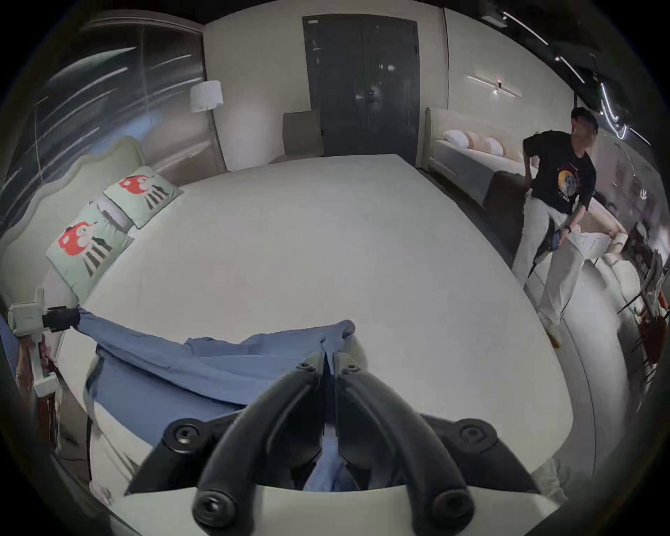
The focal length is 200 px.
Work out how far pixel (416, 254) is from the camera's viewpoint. 411 mm
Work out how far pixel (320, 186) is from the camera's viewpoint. 723 mm
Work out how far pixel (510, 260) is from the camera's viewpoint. 1048 mm
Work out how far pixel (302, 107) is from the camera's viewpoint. 1960 mm
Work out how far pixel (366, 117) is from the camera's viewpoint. 2092 mm
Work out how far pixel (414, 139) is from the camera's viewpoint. 2283 mm
